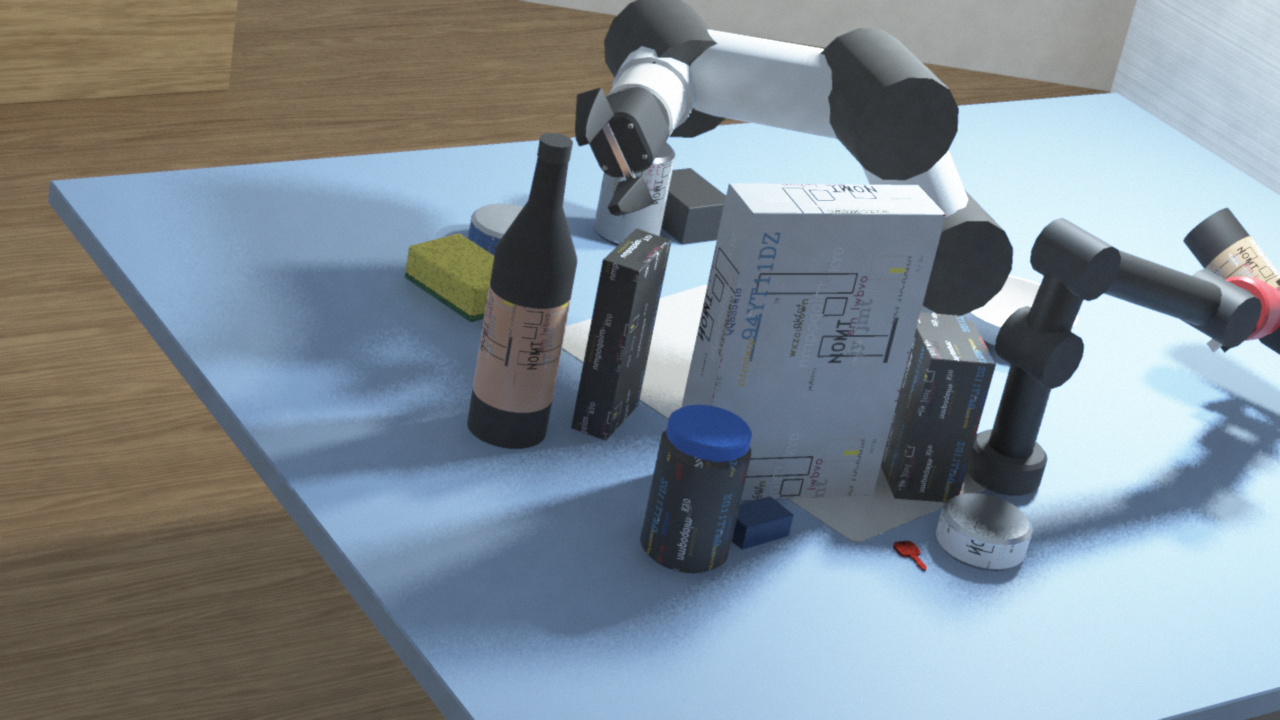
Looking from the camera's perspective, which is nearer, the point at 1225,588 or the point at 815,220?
the point at 815,220

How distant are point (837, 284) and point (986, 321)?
1.528 ft

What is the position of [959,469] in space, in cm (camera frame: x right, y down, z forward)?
(30.3, 10.4, 231.7)

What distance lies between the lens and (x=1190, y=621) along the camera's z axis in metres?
2.227

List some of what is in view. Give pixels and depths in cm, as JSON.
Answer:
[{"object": "box", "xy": [938, 409], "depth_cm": 228.0}]

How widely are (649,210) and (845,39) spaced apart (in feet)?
1.284

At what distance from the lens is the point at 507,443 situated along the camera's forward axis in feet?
7.482

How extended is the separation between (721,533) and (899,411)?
0.282m

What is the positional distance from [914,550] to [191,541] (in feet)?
4.409

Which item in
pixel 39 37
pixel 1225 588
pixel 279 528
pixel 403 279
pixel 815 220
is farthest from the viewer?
pixel 39 37

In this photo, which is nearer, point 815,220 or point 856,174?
point 815,220

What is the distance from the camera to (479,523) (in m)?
2.162

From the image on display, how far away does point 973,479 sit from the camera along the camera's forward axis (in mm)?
2382

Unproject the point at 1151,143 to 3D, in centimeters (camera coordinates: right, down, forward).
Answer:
(68.4, -29.0, 326.4)

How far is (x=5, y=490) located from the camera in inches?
130.21

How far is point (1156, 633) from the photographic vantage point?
2199mm

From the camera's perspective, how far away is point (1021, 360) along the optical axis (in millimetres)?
2313

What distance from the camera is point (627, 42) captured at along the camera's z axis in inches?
97.63
